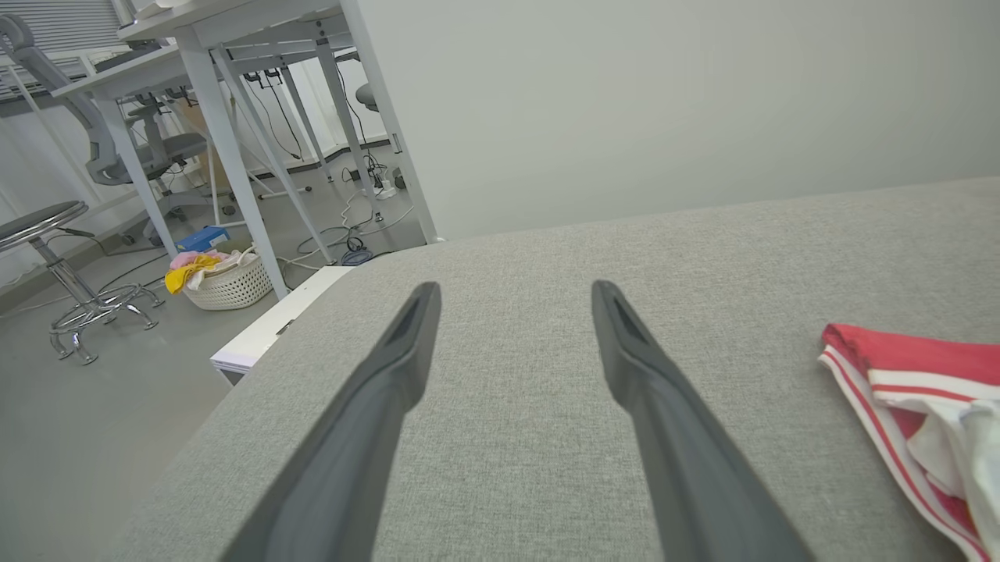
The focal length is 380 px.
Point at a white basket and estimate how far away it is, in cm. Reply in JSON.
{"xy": [234, 287], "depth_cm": 123.2}
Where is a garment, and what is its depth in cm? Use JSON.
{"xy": [175, 279], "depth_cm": 118.9}
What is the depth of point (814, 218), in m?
0.345
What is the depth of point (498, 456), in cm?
22.0
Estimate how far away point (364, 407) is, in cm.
6.7
